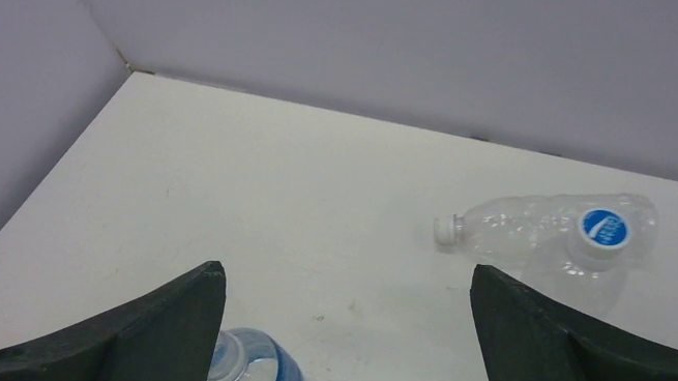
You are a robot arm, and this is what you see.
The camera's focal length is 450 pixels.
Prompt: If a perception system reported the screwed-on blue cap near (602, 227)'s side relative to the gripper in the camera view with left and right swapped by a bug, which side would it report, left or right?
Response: left

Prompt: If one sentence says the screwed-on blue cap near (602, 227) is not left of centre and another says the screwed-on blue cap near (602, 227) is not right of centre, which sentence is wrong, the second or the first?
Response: the second

